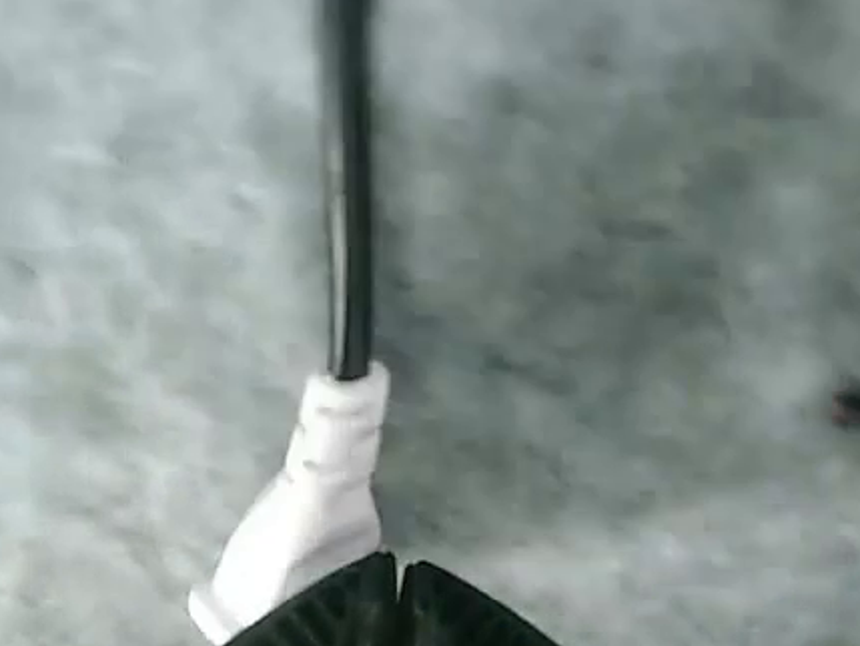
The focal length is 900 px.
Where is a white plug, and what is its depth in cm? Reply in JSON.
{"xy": [311, 524], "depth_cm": 11.7}
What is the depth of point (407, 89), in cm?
8.4
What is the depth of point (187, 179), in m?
0.09
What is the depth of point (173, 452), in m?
0.12
